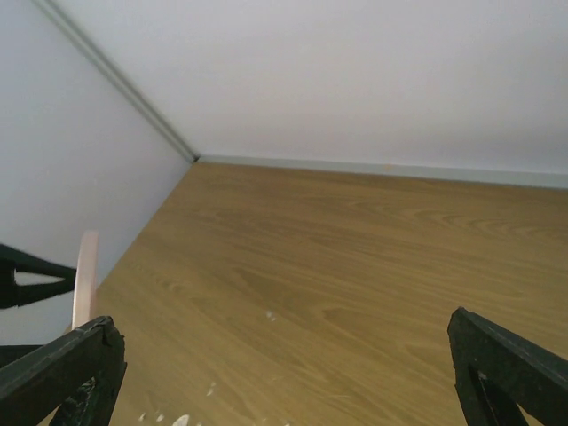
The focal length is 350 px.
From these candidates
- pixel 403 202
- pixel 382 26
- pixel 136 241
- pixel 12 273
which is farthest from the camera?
pixel 136 241

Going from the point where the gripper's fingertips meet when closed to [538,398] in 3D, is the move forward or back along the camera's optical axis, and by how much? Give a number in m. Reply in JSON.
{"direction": "back", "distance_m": 0.033}

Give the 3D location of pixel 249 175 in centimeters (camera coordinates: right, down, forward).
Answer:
(-7.3, -8.0, 71.4)

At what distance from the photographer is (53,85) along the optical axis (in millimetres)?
684

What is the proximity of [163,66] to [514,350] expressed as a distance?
698mm

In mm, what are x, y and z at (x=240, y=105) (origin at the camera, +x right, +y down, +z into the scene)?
(-81, -196, 624)

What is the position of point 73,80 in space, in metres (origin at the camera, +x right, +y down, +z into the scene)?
(-0.436, -0.275, 0.706)

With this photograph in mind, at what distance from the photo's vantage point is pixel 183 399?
0.465 metres

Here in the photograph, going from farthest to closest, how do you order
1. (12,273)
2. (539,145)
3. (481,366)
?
(539,145) > (12,273) > (481,366)

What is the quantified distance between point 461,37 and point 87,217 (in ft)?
2.523

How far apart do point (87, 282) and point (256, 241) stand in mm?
341

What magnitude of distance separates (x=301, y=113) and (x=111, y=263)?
581 millimetres

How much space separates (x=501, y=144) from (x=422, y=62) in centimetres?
14.4

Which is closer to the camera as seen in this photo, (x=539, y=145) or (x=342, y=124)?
(x=539, y=145)

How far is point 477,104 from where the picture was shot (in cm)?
38.9

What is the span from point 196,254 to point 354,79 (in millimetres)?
407

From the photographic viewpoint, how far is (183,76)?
0.637 m

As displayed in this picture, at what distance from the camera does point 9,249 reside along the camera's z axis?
0.952ft

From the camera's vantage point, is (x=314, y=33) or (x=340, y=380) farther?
(x=314, y=33)

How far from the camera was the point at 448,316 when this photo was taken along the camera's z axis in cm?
36.3

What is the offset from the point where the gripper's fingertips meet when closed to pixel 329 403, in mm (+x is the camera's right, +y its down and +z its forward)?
(47, 170, 274)

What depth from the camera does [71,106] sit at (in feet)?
2.335

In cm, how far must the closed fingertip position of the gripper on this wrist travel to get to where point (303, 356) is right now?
35.1

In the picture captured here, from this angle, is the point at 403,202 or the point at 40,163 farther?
the point at 40,163

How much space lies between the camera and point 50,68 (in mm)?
674

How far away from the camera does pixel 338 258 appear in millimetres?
479

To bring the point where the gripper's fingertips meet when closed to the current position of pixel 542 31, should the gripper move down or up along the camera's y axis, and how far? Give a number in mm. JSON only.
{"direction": "up", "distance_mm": 192}
